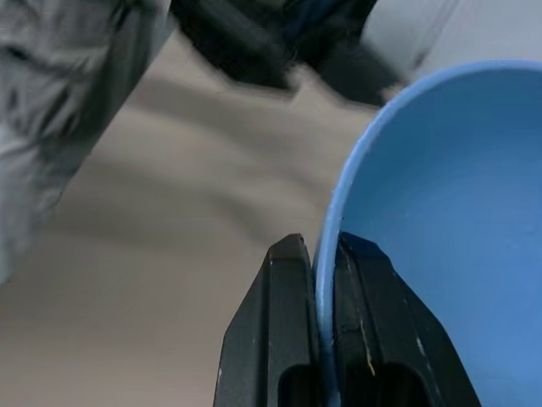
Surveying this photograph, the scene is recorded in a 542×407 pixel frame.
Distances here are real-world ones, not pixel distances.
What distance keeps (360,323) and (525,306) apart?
96 millimetres

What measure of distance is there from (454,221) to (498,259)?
0.022 m

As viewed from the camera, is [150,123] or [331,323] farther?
[150,123]

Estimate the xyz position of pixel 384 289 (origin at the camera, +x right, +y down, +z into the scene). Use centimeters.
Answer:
(2.0, 1.5, 6.8)

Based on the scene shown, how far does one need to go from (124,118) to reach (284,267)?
0.308 metres

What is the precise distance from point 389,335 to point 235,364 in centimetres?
2.4

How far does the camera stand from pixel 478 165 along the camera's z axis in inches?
4.83

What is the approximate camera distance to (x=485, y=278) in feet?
0.419

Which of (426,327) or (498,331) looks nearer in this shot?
(426,327)

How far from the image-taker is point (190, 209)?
282 mm

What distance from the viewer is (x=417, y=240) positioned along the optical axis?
0.396 feet

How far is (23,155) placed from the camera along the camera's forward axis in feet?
2.727

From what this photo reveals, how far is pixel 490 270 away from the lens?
12.8 cm

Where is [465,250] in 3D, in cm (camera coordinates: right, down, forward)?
(6.4, 1.5, 12.7)

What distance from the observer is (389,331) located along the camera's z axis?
6.2cm

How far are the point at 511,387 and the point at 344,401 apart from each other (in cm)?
9.2

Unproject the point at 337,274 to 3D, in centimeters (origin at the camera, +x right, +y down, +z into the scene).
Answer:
(1.2, 1.3, 7.3)

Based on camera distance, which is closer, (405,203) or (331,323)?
(331,323)

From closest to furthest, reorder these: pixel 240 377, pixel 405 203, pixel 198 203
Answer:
pixel 240 377 → pixel 405 203 → pixel 198 203

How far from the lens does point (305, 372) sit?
0.193 ft

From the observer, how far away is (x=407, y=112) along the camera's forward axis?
0.084m

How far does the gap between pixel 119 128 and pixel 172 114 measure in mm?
55

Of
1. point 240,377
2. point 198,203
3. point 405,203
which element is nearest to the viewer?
point 240,377
